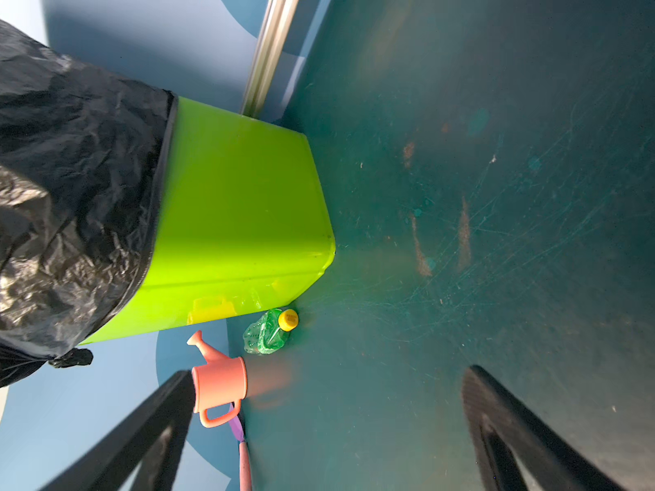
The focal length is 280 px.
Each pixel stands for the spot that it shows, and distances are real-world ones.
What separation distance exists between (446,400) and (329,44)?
434mm

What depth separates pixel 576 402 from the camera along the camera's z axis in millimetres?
170

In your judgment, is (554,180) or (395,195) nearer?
(554,180)

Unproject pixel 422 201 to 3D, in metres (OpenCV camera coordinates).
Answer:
(0.088, -0.040, 0.256)

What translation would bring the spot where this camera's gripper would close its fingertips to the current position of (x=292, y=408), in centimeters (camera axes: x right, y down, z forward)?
(-5.7, 21.5, 38.9)

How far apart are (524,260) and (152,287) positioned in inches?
12.38

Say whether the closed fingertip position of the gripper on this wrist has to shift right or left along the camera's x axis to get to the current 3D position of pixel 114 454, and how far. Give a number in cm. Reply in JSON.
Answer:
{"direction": "left", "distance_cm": 4.8}

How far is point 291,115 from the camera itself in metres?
0.493

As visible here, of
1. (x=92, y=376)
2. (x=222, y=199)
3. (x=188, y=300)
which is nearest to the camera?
(x=222, y=199)

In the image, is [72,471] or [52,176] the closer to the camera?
[72,471]

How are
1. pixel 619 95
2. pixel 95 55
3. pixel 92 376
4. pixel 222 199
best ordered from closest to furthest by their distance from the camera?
pixel 619 95 < pixel 222 199 < pixel 95 55 < pixel 92 376

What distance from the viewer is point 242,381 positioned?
707 millimetres

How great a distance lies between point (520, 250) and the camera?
0.191 meters

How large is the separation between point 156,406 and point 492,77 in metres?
0.266

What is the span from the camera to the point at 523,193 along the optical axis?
188mm

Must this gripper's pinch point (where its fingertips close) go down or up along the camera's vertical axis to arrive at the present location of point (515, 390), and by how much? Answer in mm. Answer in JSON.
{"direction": "down", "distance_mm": 48}

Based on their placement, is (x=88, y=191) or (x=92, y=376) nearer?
(x=88, y=191)

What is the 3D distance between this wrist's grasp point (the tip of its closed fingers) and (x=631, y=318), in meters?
0.170

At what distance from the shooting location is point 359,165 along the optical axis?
1.091 ft

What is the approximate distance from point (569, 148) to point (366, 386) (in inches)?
10.92

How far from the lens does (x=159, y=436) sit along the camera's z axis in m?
0.086

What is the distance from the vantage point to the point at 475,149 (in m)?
0.214

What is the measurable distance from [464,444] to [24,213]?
1.226 feet

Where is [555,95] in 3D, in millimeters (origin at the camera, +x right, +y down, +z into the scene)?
(143, -89, 171)

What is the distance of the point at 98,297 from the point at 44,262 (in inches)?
2.05

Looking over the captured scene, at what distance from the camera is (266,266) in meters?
0.323

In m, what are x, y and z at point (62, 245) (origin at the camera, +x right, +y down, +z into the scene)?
(-0.206, -0.001, 0.206)
